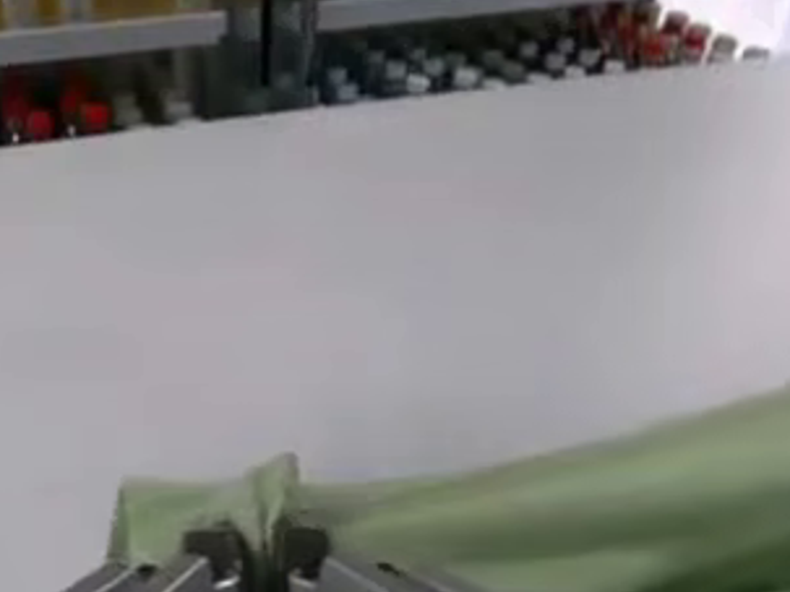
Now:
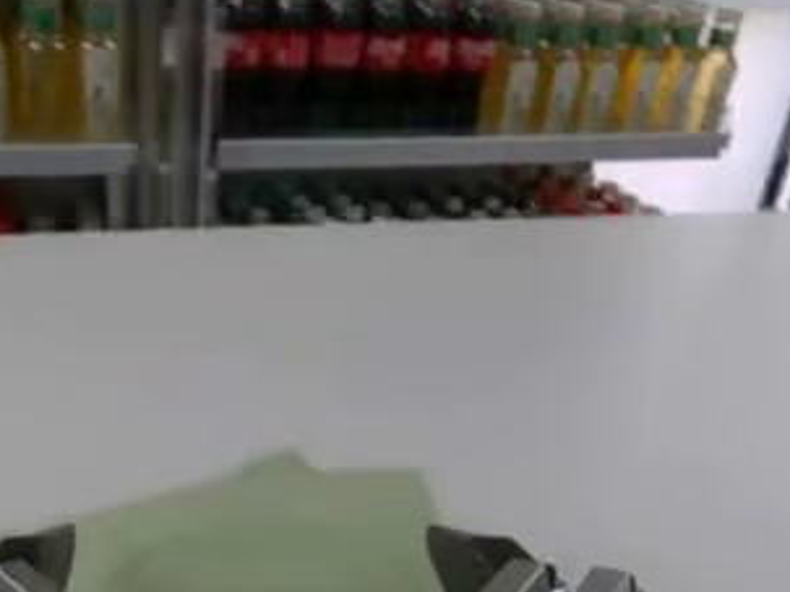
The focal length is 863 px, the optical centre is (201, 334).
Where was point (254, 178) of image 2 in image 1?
[334, 37]
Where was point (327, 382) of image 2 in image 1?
[585, 249]
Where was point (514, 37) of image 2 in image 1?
out of view
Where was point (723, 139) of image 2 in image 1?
out of view
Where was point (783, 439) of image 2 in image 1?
out of view
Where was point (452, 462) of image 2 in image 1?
[737, 317]
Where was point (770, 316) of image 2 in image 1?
out of view
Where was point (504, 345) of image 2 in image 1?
[727, 200]
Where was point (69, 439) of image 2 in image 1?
[385, 323]
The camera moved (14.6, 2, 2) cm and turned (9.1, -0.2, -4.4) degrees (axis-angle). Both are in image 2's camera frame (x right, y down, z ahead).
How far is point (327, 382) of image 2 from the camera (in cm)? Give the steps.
In image 1: (585, 249)
Lens distortion: small
With the camera's turn undone = (585, 249) rotated by (-9.1, 0.2, 4.4) degrees = (589, 416)
Shift in x = 589 − 327 = 262 px
Pixels from centre = 589 − 201 = 388 px
Depth = (focal length × move right − pixels from centre × move ahead) / shift = (863 × 14.6 − 388 × 2) / 262 = (12599.8 − 776) / 262 = 11823.8 / 262 = 45.1 cm
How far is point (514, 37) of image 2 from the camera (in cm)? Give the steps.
In image 1: out of view, so can't triangulate
Depth by eye ≈ 123.4 cm
